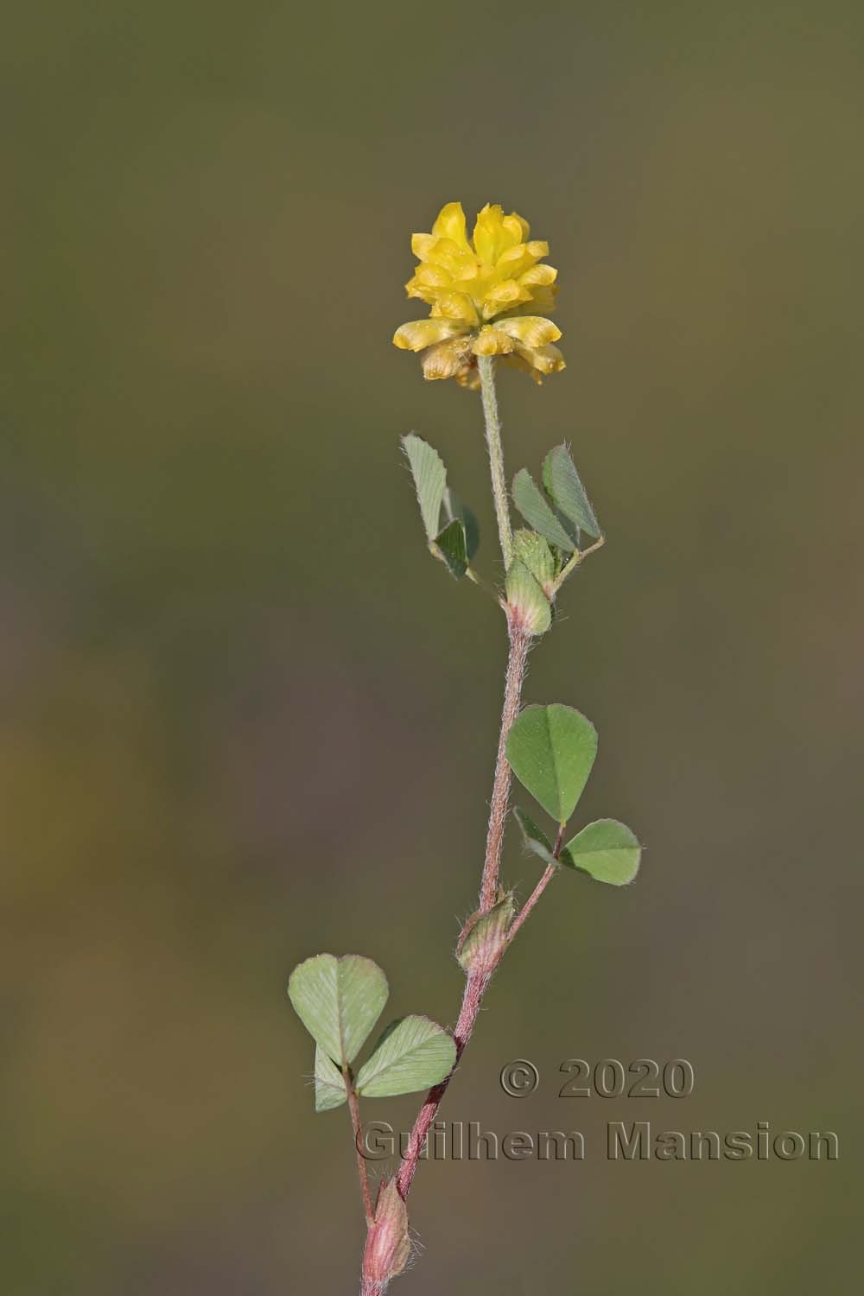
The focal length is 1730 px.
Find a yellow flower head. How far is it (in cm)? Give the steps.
Location: (482, 297)
Edge pixels: (460, 202), (478, 385)
Apparent span = sqrt((478 - 460)^2 + (385 - 202)^2) = 184 px
True span ≈ 1.2 cm
Distance = focal length * true span / apparent span = 1730 * 1.2 / 184 = 11.3 cm
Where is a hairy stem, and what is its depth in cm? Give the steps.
Location: (488, 898)
Edge pixels: (403, 1197), (527, 634)
Apparent span = sqrt((527 - 403)^2 + (1197 - 634)^2) = 576 px
True span ≈ 3.2 cm
Distance = focal length * true span / apparent span = 1730 * 3.2 / 576 = 9.6 cm
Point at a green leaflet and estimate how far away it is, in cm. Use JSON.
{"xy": [441, 508], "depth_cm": 11.2}
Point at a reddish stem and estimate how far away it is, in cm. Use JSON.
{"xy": [357, 1146], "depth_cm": 9.8}
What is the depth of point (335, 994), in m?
0.103
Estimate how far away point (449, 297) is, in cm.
11.2
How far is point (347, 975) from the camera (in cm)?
10.2
